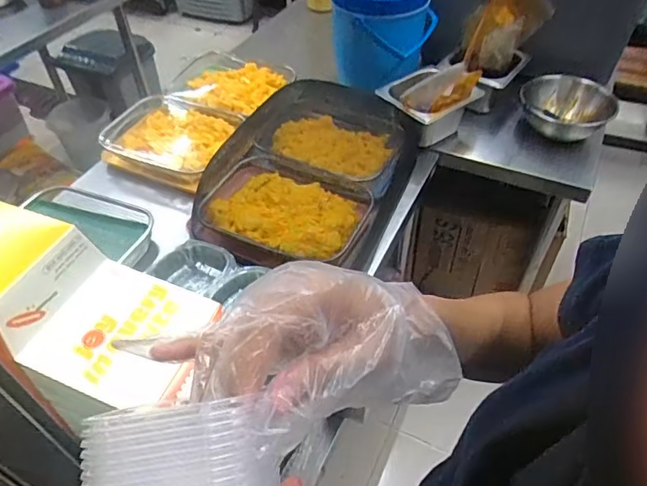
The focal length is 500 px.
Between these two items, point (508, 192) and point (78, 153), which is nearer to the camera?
point (508, 192)

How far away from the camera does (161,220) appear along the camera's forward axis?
3.410 ft

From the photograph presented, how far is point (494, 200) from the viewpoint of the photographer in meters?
1.15

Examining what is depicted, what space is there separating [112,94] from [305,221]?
1.33 m

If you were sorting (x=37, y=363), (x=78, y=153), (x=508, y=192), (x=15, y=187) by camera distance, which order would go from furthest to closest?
1. (x=78, y=153)
2. (x=15, y=187)
3. (x=508, y=192)
4. (x=37, y=363)

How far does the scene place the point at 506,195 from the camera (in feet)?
3.72

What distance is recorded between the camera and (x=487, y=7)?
3.816 feet

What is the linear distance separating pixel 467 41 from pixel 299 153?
20.79 inches

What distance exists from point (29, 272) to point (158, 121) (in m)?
0.79

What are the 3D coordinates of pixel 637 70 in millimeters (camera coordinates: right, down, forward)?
(1363, -746, 2171)

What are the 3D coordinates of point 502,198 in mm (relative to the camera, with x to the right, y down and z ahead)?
(409, -103, 1143)

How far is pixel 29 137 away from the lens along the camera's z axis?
2.07 metres

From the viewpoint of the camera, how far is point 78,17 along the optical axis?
5.082 ft

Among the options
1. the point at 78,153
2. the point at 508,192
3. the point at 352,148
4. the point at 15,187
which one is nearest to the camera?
the point at 352,148

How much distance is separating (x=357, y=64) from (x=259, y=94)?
0.27 m

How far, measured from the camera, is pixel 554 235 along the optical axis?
1187 mm

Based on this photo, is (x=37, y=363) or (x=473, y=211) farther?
(x=473, y=211)

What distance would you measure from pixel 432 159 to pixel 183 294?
2.565 ft

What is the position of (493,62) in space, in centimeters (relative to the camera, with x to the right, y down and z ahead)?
(41.0, -43.5, 120.2)

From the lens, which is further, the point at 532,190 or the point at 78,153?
the point at 78,153

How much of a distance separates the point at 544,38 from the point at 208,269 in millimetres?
1026

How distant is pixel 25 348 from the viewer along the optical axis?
0.36m

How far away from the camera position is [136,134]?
42.37 inches
